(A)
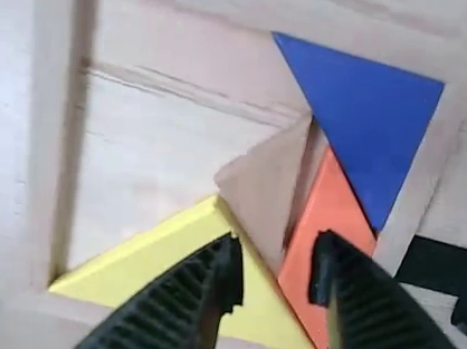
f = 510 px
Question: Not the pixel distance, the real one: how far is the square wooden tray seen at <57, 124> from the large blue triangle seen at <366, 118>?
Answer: 9.2 centimetres

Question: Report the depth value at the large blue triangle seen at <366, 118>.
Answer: 14.2 centimetres

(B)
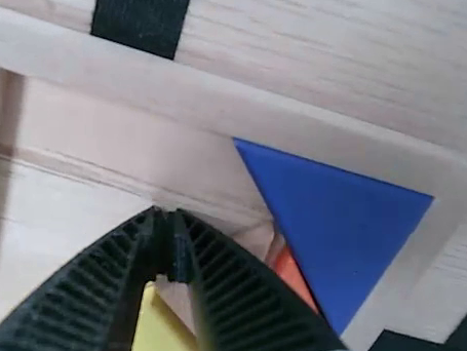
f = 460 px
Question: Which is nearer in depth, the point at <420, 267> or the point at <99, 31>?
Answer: the point at <99, 31>

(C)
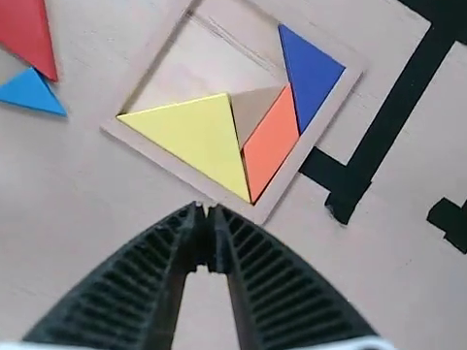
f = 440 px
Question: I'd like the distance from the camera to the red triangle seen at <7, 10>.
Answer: 26.5 centimetres

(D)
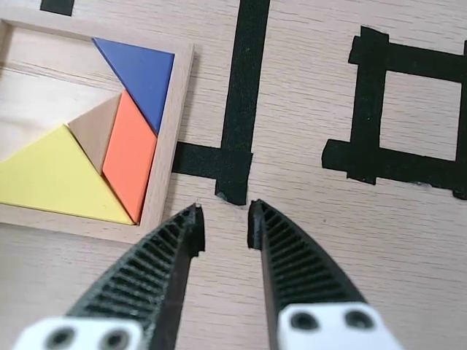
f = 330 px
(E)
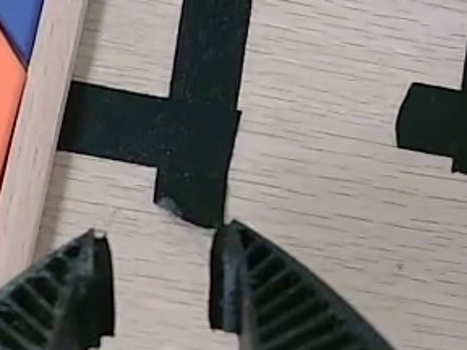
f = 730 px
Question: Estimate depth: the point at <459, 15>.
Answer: 20.8 centimetres

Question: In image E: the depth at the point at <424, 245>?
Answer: 20.3 centimetres

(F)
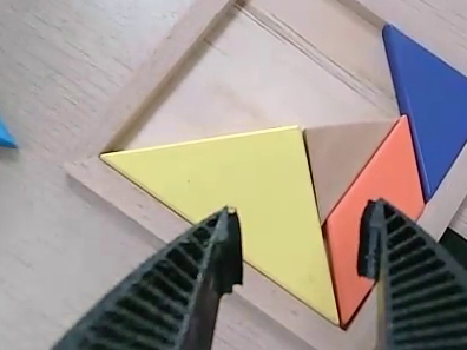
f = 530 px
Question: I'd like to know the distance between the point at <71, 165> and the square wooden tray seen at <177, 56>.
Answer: 5.3 centimetres

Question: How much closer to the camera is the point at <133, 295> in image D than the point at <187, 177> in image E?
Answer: 10.8 centimetres

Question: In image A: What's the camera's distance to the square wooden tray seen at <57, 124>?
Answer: 15.8 centimetres

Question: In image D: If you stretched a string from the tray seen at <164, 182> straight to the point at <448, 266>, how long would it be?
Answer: 17.8 centimetres

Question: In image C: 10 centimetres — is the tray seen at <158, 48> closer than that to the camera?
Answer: no

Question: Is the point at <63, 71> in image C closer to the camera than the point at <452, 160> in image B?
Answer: no

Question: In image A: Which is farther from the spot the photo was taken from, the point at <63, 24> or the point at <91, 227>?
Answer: the point at <91, 227>

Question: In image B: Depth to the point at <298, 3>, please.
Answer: 9.6 centimetres

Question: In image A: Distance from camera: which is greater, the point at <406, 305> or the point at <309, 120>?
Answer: the point at <309, 120>

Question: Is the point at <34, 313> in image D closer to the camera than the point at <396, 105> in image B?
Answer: no

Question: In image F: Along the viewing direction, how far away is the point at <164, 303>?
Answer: 10.1 centimetres

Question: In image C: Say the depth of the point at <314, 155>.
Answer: 28.5 centimetres

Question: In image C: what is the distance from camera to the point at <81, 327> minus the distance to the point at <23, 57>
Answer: -18.0 centimetres

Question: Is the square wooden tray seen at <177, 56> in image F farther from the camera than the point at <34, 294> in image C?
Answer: no

